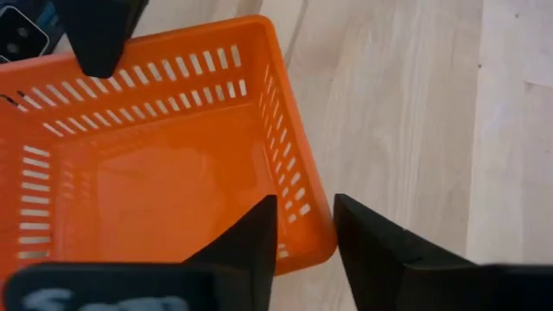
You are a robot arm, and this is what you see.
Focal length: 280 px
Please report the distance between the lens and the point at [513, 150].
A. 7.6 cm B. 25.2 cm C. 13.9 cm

B. 25.2 cm

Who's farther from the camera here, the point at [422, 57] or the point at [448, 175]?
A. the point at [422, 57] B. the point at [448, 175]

A. the point at [422, 57]

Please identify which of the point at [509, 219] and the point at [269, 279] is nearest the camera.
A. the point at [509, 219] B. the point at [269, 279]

B. the point at [269, 279]

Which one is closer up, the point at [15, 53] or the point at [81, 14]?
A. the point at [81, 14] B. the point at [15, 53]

A. the point at [81, 14]

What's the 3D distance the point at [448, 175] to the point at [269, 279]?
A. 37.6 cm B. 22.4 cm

B. 22.4 cm

